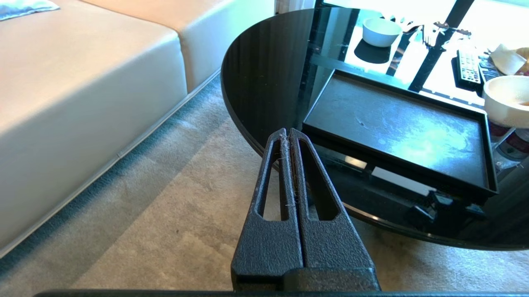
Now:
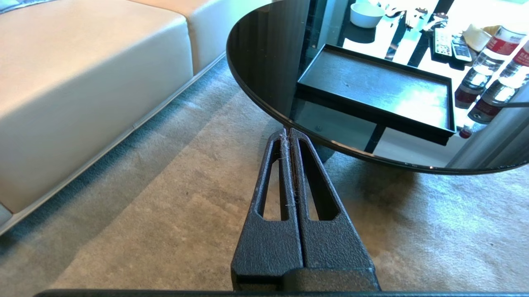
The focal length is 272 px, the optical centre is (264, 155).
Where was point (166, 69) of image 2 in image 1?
[155, 91]
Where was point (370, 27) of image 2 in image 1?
[384, 45]
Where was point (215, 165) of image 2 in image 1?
[210, 197]
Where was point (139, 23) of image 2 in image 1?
[124, 42]
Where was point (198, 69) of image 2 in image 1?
[193, 86]
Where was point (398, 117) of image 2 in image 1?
[422, 170]
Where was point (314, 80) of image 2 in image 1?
[323, 117]
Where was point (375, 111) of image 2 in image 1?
[395, 161]
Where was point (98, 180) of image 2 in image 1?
[79, 215]
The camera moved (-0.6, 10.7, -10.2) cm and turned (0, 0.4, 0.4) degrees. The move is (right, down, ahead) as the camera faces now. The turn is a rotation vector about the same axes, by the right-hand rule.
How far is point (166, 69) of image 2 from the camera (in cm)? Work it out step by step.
In image 1: (155, 91)
Lens distortion: small
With the camera's turn undone = (155, 91) rotated by (0, -0.4, -0.4) degrees = (152, 92)
Parallax in y = 92 - 69 = 23 px
Pixels from centre = 92 - 155 = -63 px
Depth = (focal length · move down - pixels from centre · move ahead) / parallax = (272 · 10.7 - (-63) · (-10.2)) / 23 = (2910.4 - 642.6) / 23 = 2267.8 / 23 = 98.6 cm
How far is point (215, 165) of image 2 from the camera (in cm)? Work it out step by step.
In image 1: (210, 197)
Lens distortion: small
With the camera's turn undone = (210, 197) rotated by (0, -0.4, -0.4) degrees = (208, 197)
Parallax in y = 197 - 165 = 32 px
Pixels from centre = 197 - 155 = 42 px
Depth = (focal length · move down - pixels from centre · move ahead) / parallax = (272 · 10.7 - 42 · (-10.2)) / 32 = (2910.4 - (-428.4)) / 32 = 3338.8 / 32 = 104.3 cm
